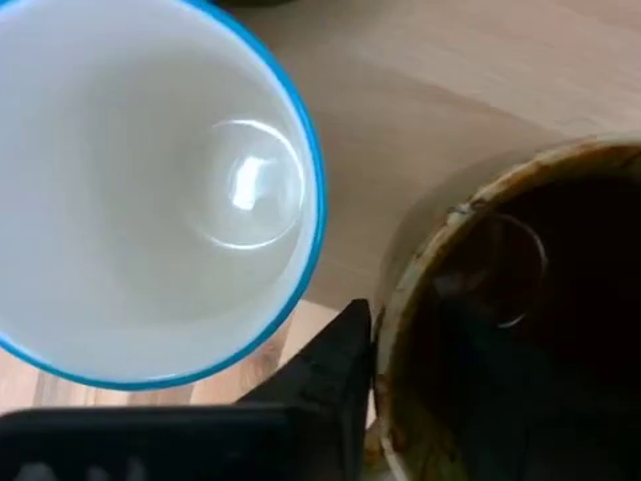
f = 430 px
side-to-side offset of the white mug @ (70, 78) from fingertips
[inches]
2.7 in left.
